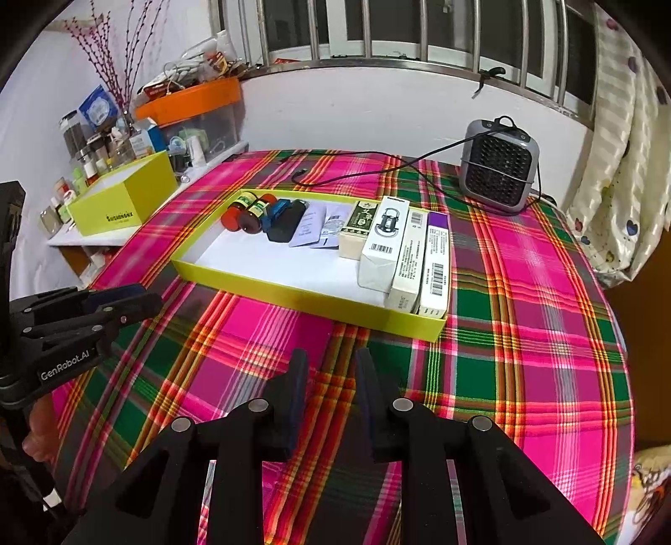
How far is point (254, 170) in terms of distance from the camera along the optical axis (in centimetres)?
47.0

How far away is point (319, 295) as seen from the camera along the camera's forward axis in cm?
20.0

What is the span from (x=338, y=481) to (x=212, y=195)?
46.1 cm

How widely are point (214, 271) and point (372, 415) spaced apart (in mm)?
204

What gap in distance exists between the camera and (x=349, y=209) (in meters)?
0.30

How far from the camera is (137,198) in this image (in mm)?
352

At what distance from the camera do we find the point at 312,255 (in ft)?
0.90

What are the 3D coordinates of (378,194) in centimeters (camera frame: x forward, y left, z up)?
(36.5, -6.7, 14.0)

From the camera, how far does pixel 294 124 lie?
62.9cm

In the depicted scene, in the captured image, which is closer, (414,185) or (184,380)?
(184,380)

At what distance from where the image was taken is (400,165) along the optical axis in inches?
17.49

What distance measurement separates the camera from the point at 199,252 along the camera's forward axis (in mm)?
286

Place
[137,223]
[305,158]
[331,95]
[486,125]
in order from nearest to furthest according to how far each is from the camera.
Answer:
[486,125]
[137,223]
[305,158]
[331,95]

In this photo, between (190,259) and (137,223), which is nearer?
(190,259)

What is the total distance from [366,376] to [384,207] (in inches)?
7.93

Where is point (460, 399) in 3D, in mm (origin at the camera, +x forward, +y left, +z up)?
(167, -96, -84)

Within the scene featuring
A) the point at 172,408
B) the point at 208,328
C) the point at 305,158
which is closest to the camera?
the point at 172,408

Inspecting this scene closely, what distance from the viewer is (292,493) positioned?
13.1 cm

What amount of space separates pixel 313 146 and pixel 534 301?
0.68 meters

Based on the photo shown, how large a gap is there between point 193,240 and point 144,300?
14.6 centimetres

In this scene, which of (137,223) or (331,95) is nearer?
(137,223)

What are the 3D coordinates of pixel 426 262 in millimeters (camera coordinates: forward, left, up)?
(210, -79, 22)

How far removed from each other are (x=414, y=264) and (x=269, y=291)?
0.419ft
